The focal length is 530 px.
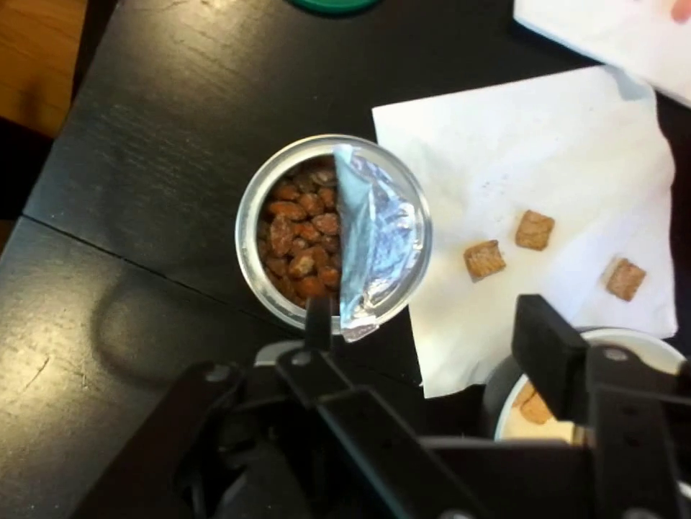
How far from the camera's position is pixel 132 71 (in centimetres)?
26.1

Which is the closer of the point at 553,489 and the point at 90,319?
the point at 553,489

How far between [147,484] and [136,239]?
207 mm

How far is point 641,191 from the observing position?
314 millimetres

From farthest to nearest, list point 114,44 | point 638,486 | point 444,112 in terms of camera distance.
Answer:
point 444,112 → point 114,44 → point 638,486

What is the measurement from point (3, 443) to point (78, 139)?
6.32 inches

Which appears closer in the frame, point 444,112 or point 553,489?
point 553,489

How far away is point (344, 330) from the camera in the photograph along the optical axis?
21.8cm

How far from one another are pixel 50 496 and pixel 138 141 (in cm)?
19.2

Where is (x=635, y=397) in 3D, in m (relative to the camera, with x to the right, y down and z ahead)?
(0.055, 0.026, 0.101)

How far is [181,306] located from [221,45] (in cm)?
13.6

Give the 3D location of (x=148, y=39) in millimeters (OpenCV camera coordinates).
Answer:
(-98, -110, 262)

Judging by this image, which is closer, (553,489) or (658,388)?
(553,489)

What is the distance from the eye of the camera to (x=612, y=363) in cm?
12.1

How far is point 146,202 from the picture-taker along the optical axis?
26.9cm

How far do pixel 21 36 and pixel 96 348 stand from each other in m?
0.891

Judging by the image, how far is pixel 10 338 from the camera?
263 mm

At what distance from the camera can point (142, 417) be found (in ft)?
0.917

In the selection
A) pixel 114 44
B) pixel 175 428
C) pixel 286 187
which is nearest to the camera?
pixel 175 428

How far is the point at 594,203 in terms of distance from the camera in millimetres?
310

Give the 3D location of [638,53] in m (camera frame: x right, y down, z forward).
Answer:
(0.167, -0.117, 0.307)

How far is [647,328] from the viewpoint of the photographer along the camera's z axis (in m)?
0.322

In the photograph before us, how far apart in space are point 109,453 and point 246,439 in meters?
0.206
